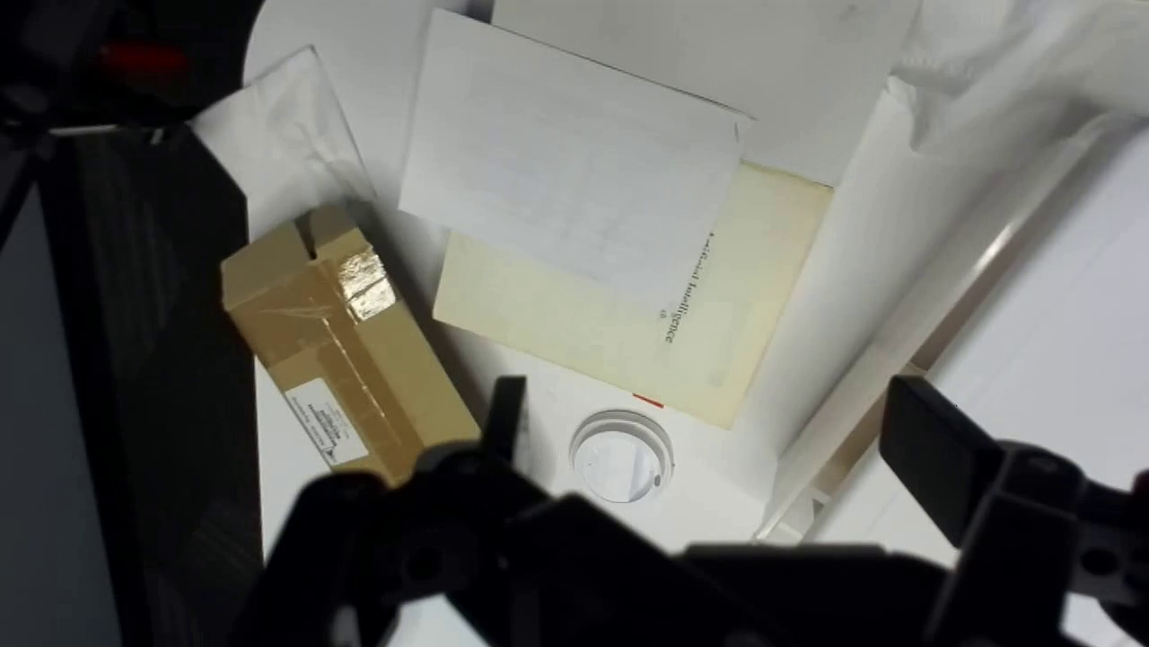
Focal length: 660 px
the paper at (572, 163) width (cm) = 13
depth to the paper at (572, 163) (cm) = 43
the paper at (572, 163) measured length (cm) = 21
